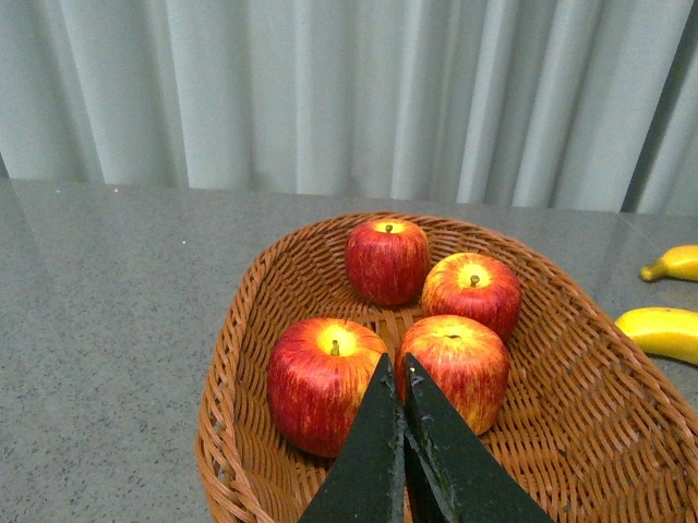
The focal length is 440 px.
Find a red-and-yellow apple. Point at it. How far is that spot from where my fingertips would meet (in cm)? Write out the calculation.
Where the fingertips would meet: pixel (387, 359), depth ≈ 10.2 cm
Red-and-yellow apple: pixel (464, 354), depth ≈ 23.1 cm
Ahead = object depth - fingertip depth = 23.1 - 10.2 = 12.9 cm
Right of the fingertips ≈ 5.2 cm
Down from the fingertips ≈ 2.5 cm
Total distance = √(ahead² + right² + down²) = √(12.9² + 5.2² + 2.5²) = 14.1 cm
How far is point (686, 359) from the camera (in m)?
0.34
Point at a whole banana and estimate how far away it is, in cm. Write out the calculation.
Position in the image: (662, 331)
Edges: (654, 353), (663, 307)
Apparent size = √((663 - 654)² + (353 - 307)²) = 47 px
Physical size ≈ 3.8 cm
Depth = focal length × physical size / apparent size = 440 × 3.8 / 47 = 35.6 cm
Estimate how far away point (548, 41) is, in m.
0.55
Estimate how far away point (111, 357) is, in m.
0.33
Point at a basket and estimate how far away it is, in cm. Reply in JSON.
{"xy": [594, 433], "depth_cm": 24.2}
